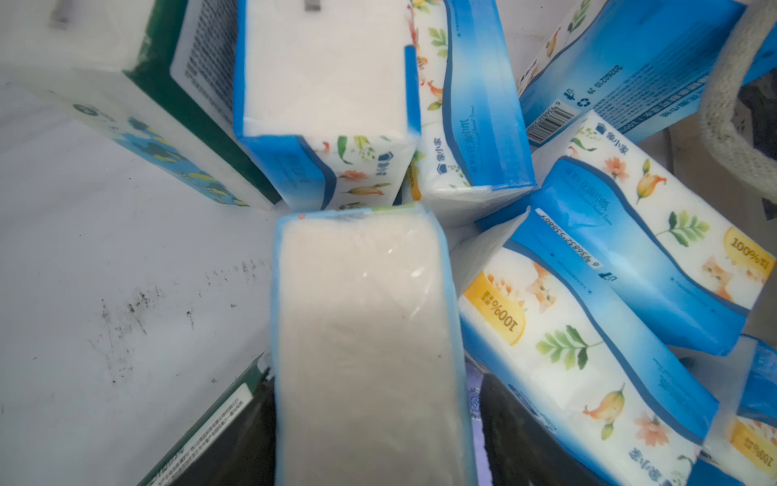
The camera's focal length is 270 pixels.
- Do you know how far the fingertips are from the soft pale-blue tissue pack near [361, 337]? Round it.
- approx 3 cm
